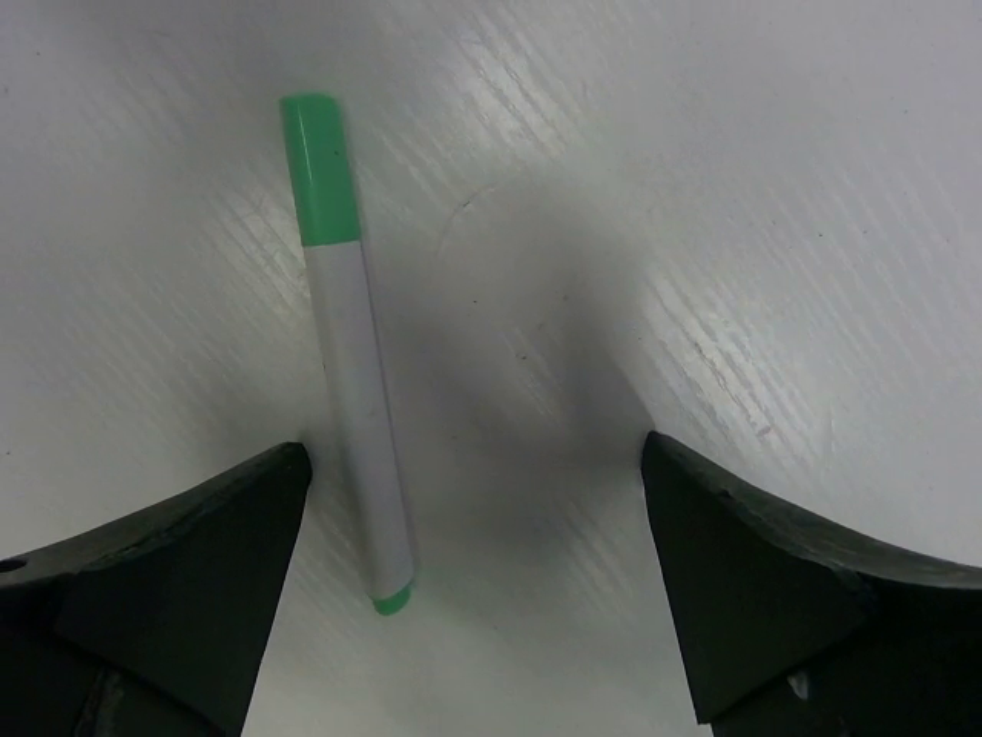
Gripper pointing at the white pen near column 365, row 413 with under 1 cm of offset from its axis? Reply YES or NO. NO
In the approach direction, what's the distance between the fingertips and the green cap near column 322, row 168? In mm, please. 36 mm
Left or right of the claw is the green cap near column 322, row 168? Left
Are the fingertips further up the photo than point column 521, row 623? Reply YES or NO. YES
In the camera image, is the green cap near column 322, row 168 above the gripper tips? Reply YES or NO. YES
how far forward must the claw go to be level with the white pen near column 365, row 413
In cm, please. 0.6 cm
